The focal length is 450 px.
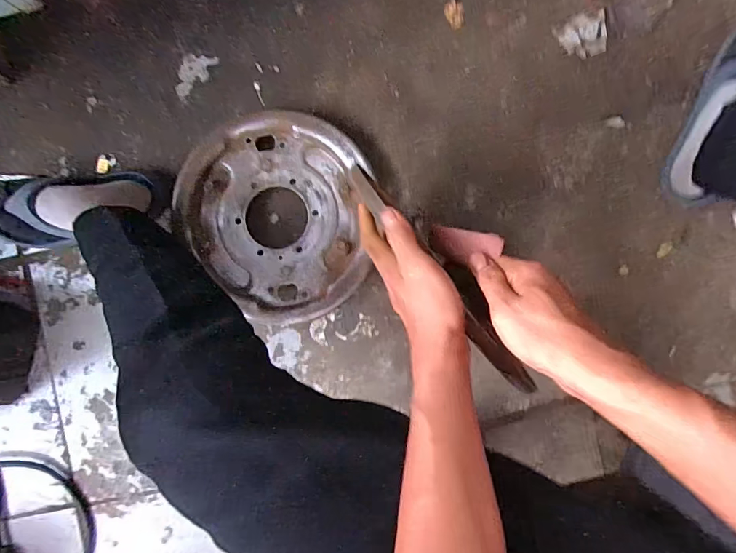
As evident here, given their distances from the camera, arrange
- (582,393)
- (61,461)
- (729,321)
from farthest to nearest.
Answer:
1. (61,461)
2. (729,321)
3. (582,393)

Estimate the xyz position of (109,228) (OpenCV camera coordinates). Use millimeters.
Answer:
(-309, -58, 535)

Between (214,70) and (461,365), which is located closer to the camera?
(461,365)

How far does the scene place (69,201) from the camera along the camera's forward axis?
1.974ft

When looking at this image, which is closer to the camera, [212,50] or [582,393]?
[582,393]

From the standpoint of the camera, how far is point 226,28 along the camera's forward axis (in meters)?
0.659

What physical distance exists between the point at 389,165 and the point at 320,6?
9.77 inches

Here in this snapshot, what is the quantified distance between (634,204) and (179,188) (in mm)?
651

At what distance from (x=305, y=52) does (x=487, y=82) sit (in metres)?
0.270

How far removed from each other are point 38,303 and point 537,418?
76.9cm

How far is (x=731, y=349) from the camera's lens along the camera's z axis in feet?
2.084

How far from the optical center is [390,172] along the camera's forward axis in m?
0.664

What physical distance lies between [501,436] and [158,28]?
31.02 inches

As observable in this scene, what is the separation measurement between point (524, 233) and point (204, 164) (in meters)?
0.472

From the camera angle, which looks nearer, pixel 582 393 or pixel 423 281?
pixel 582 393

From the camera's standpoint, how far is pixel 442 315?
330 mm

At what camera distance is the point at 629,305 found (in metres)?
0.641

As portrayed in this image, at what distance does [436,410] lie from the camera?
11.94 inches

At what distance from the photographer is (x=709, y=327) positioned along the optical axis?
0.638 metres

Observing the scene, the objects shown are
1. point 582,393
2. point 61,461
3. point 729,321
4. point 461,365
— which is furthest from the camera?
point 61,461

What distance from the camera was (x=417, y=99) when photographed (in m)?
0.657

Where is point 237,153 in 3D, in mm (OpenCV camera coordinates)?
(-188, -177, 646)

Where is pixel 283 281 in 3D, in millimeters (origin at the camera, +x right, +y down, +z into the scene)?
(-122, 7, 647)
